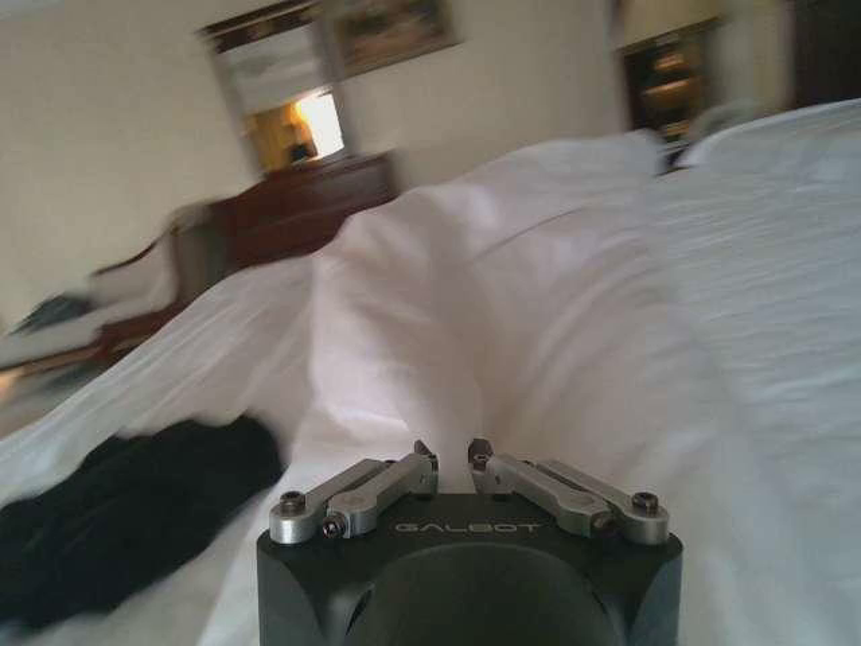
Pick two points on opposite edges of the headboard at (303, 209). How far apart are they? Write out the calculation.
Physical span ≈ 108.4 cm
Opposite edges: (225, 232), (393, 183)
Span in the image = sqrt((393 - 225)^2 + (232 - 183)^2) = 175 px
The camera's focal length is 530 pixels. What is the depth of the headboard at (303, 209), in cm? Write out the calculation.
Depth = focal length * physical span / span in the image = 530 * 108.4 / 175 = 328.3 cm
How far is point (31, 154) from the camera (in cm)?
352.6
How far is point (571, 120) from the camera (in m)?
3.413
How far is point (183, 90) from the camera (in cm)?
338.1
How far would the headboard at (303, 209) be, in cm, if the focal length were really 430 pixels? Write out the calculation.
Depth = focal length * physical span / span in the image = 430 * 108.4 / 175 = 266.4 cm
